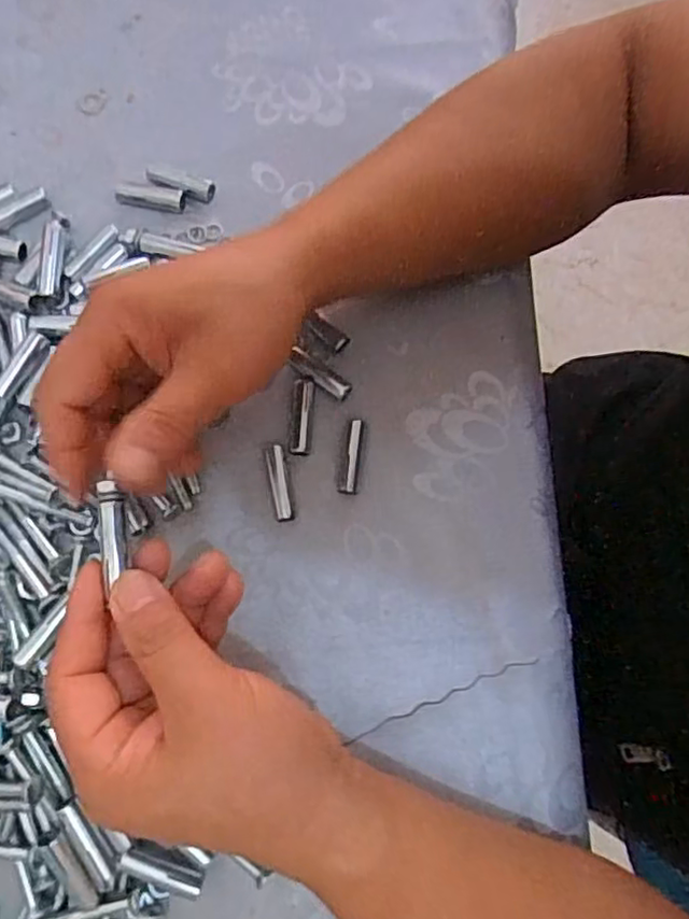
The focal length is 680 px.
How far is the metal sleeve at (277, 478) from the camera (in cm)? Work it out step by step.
Opposite edges: (273, 443), (285, 522)
Real span ≈ 4.2 cm
Apparent span = √((285 − 273)² + (522 − 443)²) = 80 px
Distance from the camera = focal length × real span ÷ apparent span = 680 × 4.2 ÷ 80 = 35.7 cm
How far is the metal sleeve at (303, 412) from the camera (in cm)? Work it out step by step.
Opposite edges: (304, 377), (298, 456)
Real span ≈ 4.2 cm
Apparent span = √((304 − 298)² + (456 − 377)²) = 79 px
Distance from the camera = focal length × real span ÷ apparent span = 680 × 4.2 ÷ 79 = 36.2 cm
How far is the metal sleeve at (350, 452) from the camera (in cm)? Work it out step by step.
Opposite edges: (355, 418), (346, 495)
Real span ≈ 4.1 cm
Apparent span = √((355 − 346)² + (495 − 418)²) = 78 px
Distance from the camera = focal length × real span ÷ apparent span = 680 × 4.1 ÷ 78 = 35.7 cm
